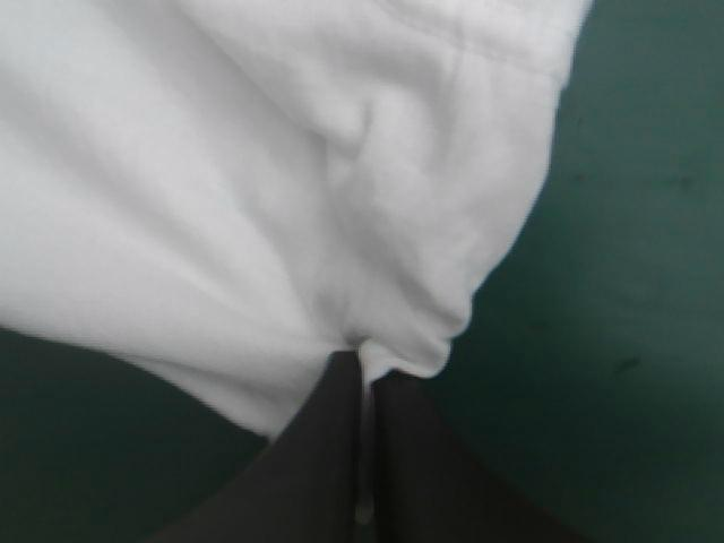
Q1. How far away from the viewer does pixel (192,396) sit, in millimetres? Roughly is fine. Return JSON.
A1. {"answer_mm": 139}

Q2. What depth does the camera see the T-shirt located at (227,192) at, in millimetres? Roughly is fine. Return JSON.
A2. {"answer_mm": 127}

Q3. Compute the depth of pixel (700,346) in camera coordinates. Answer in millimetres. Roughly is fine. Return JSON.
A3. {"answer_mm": 111}

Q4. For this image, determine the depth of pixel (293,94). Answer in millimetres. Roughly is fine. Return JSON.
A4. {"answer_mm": 119}

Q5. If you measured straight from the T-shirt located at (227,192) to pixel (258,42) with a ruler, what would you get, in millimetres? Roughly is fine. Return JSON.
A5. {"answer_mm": 33}

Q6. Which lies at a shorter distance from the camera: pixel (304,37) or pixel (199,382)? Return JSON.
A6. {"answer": "pixel (304,37)"}

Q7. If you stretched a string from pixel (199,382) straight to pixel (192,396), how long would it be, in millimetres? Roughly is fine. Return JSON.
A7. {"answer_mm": 7}

